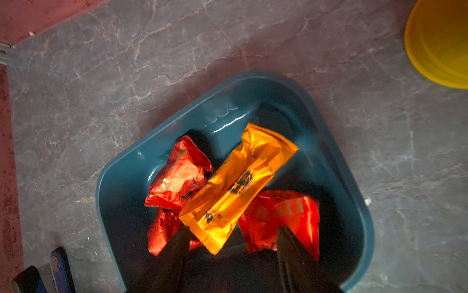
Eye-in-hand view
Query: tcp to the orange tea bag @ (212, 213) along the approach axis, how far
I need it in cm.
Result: 4.2 cm
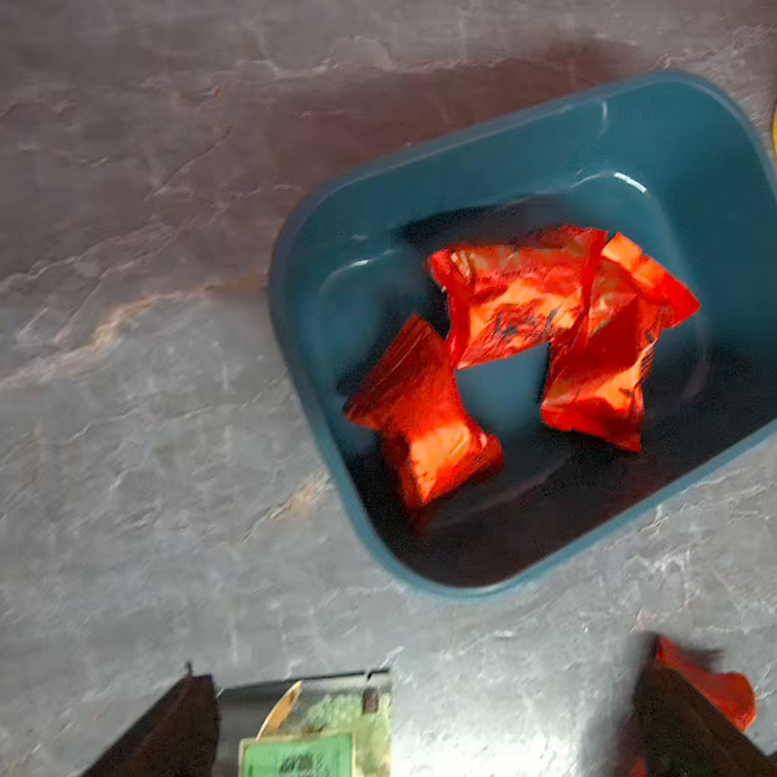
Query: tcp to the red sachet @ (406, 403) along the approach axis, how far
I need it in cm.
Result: 13.2 cm
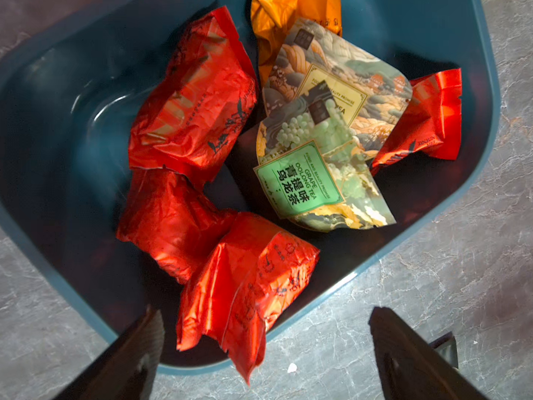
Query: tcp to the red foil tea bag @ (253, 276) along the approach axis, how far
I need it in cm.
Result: 2.3 cm
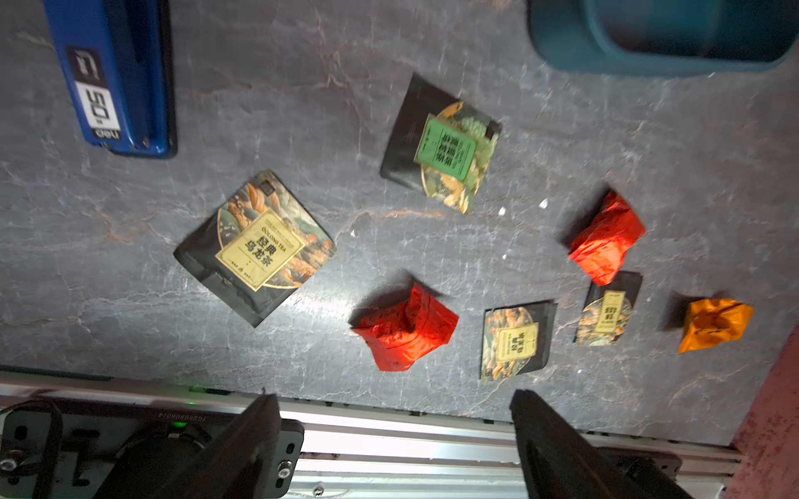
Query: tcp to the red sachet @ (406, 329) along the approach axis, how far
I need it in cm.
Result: 10.9 cm
